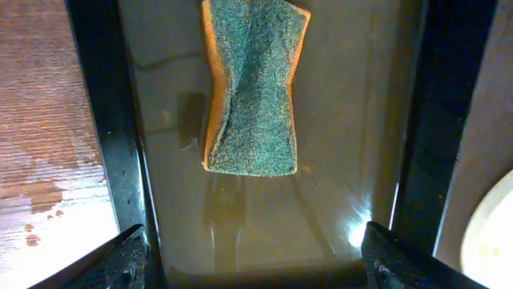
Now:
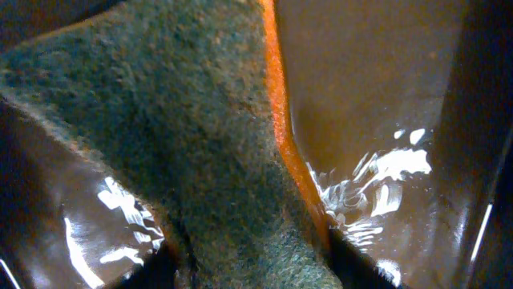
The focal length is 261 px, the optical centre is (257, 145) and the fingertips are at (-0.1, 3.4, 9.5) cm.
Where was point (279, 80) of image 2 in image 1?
[299, 51]
